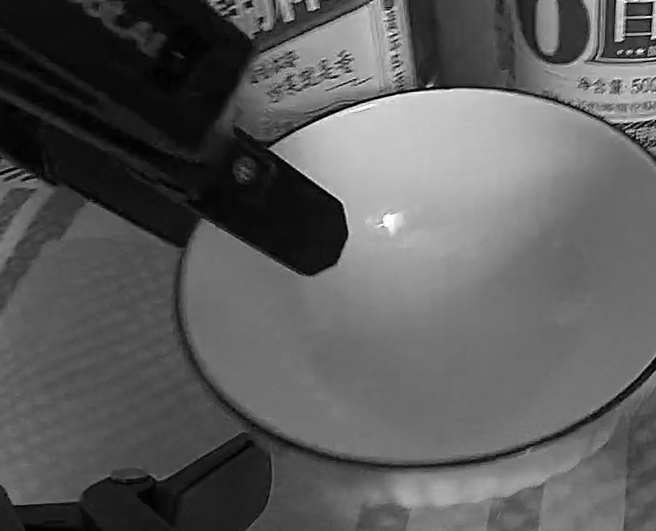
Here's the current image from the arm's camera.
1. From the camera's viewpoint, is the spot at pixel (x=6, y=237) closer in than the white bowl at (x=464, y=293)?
Nope.
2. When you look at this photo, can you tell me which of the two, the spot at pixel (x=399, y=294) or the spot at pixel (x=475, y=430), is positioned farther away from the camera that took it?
The spot at pixel (x=399, y=294).
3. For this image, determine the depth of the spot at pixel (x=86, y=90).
9.2 cm.
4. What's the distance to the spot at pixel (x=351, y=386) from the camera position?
15.3 cm.
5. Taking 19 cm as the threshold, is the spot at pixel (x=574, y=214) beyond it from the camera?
Nope.
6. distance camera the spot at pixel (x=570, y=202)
15.5 cm.
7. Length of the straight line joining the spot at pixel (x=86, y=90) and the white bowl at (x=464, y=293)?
10.3 cm.
